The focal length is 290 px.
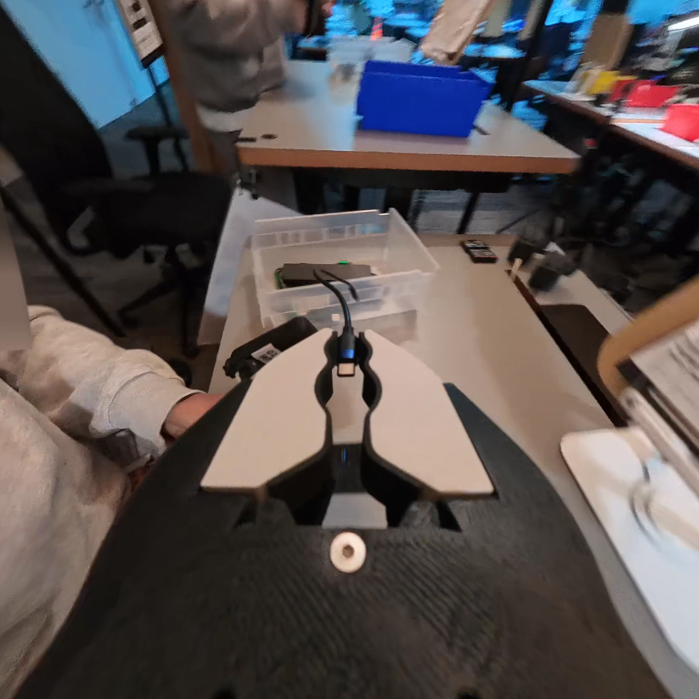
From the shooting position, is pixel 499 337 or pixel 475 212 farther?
pixel 475 212

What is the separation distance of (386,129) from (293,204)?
423 mm

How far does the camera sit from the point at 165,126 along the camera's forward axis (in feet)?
4.019

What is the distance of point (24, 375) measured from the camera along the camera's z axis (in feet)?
1.091

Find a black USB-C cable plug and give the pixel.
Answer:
(346, 357)

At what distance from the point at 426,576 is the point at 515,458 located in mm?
39

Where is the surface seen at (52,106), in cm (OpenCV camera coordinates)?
(-96.8, -79.3, 95.7)

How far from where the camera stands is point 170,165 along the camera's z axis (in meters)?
2.712

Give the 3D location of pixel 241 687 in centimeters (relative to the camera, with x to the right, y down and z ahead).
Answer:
(-1.4, 4.3, 3.7)

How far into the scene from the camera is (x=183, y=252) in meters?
1.643

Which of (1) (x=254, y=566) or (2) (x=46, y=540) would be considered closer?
(1) (x=254, y=566)

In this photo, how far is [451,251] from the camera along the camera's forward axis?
2.277 feet

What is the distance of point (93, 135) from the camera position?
3.602 ft

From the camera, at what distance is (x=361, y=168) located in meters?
0.630

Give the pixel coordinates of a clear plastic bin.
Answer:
(401,264)

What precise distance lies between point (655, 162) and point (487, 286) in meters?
1.786

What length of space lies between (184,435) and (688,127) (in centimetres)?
244.1

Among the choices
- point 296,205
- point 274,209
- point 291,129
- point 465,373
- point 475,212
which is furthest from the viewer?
point 475,212

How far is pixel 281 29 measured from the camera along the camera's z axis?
2.590 feet
